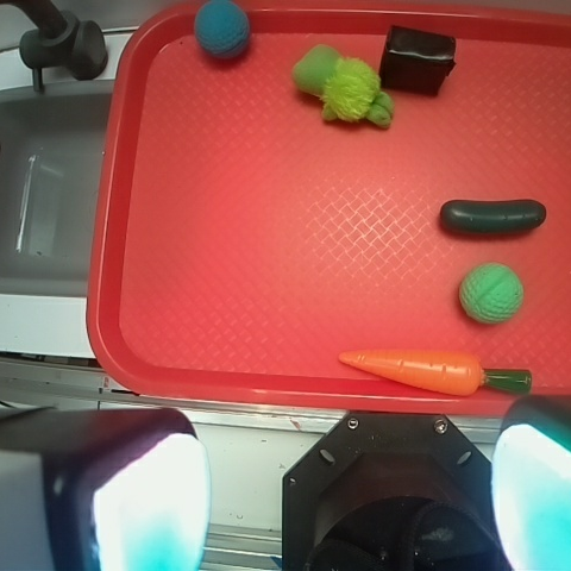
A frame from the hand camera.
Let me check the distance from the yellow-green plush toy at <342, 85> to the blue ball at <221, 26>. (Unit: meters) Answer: 0.105 metres
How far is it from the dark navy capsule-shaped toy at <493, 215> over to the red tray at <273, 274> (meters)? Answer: 0.164 metres
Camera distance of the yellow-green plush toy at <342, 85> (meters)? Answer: 0.274 metres
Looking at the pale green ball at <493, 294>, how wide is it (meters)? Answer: 0.041 metres
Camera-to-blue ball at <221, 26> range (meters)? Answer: 0.284 metres
